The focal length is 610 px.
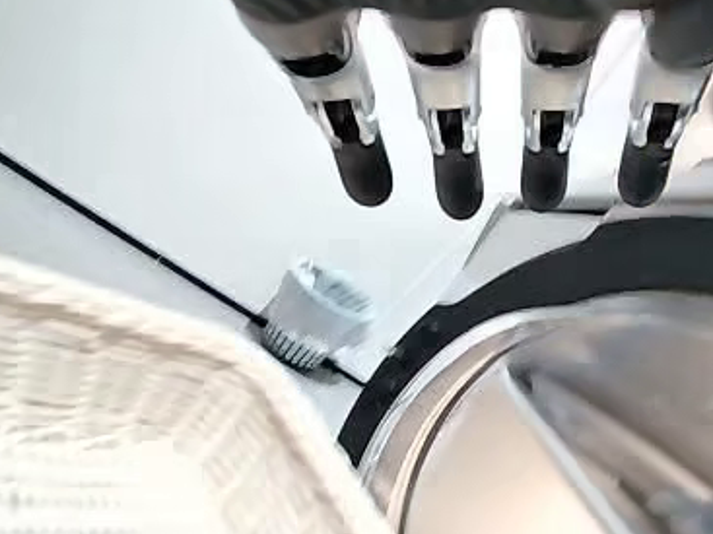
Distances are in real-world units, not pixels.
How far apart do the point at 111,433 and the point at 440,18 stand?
266mm

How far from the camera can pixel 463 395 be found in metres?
0.465

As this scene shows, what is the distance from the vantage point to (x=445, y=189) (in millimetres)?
162

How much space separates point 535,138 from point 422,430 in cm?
35.8

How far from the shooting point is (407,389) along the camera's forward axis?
19.42 inches

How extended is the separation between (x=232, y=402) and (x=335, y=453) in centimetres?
6.8

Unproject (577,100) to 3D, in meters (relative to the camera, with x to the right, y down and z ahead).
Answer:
(0.048, -0.036, 0.133)

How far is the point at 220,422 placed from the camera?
324 millimetres

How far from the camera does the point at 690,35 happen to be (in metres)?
0.060

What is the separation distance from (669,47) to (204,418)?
302mm

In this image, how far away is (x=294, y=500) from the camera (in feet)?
0.933

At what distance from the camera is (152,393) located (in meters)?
0.315

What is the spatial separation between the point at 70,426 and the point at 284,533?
104 millimetres

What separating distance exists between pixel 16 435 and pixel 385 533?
15.4cm

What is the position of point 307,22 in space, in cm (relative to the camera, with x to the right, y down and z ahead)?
(-0.6, -3.2, 9.1)

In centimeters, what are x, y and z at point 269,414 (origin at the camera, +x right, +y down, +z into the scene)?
(-4.5, 7.7, 31.7)

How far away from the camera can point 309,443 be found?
295mm

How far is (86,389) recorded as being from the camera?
0.297 metres
